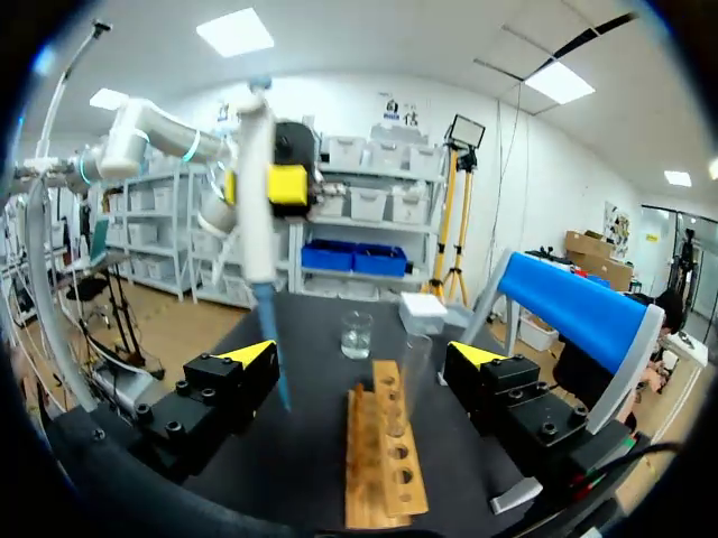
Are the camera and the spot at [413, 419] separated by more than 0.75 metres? no
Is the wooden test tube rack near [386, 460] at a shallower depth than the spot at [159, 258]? yes
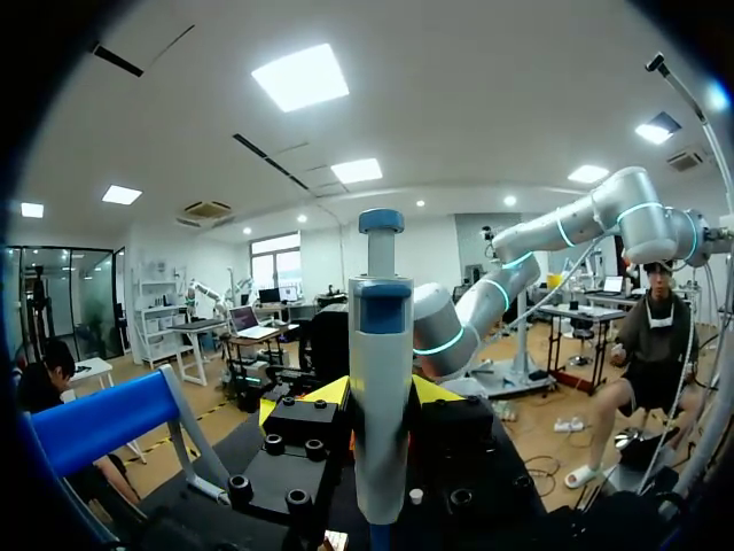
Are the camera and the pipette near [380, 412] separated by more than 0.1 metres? no
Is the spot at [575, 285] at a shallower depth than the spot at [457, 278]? yes
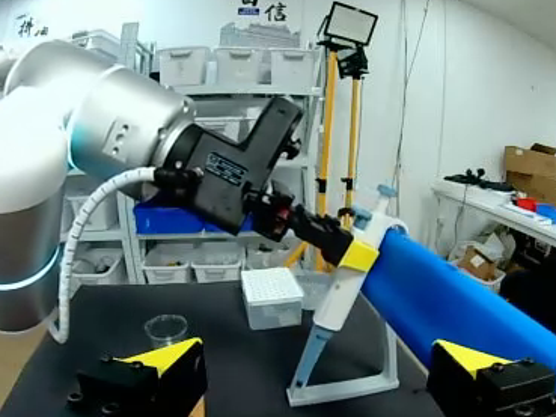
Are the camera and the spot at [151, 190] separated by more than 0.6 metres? no
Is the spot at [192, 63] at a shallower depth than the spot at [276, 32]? yes
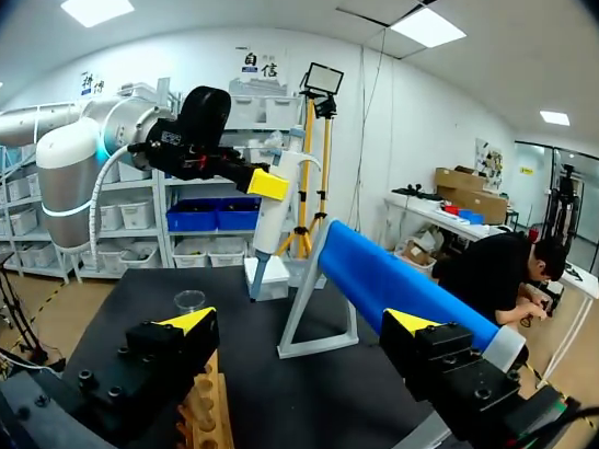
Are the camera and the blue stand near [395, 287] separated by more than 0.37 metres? no
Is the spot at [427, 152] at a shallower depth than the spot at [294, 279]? no
